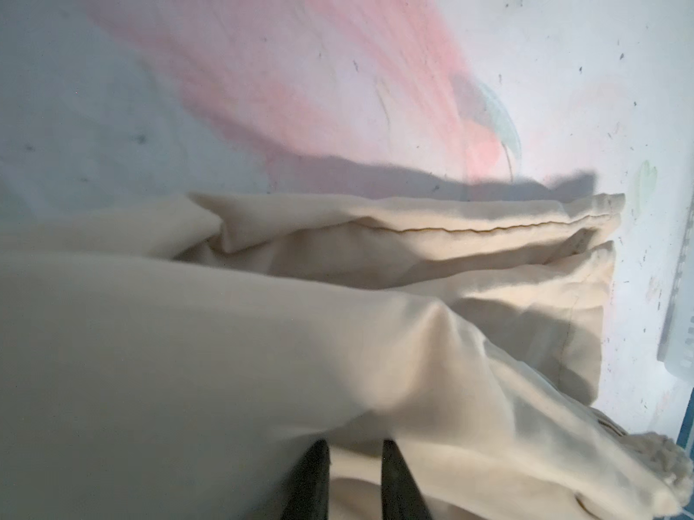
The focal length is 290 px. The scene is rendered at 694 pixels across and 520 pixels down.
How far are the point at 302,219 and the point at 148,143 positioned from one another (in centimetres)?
3.9

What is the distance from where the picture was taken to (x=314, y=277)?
0.091m

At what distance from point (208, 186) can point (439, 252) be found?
8.0cm

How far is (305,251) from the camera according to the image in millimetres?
89

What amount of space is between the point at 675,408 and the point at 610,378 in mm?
320

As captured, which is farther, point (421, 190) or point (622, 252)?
point (622, 252)

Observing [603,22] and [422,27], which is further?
[603,22]

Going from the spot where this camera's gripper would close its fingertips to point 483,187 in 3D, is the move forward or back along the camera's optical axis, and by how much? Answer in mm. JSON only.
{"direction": "forward", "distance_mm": 39}

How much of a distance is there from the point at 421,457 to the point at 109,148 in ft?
0.384

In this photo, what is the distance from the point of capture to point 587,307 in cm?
17.4

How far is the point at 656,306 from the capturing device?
0.284 meters

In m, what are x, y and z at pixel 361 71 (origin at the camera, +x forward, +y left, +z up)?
(0.094, -0.005, 0.054)

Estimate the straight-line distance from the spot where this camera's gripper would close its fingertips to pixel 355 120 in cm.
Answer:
9.8

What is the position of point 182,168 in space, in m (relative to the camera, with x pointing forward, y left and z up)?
(0.075, 0.041, 0.021)

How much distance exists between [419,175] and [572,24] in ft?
0.384

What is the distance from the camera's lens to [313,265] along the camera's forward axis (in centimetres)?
9.1

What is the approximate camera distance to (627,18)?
17.0 cm

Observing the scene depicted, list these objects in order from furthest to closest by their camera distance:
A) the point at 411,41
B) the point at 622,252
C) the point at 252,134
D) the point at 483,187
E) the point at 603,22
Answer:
the point at 622,252, the point at 603,22, the point at 483,187, the point at 411,41, the point at 252,134

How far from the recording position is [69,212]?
0.066 m

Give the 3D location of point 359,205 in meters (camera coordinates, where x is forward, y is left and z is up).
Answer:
(0.093, -0.004, 0.016)

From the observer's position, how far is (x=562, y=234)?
152 millimetres

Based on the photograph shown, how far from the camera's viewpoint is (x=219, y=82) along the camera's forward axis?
0.077 metres

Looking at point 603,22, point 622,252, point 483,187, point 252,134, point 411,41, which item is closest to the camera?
point 252,134

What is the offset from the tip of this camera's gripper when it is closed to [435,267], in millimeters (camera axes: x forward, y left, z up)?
(23, -33, 54)

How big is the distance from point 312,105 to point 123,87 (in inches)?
1.75

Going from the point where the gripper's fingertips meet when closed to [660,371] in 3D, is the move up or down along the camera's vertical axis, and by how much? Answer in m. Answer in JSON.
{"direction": "down", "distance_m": 0.069}

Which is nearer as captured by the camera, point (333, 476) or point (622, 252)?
point (333, 476)
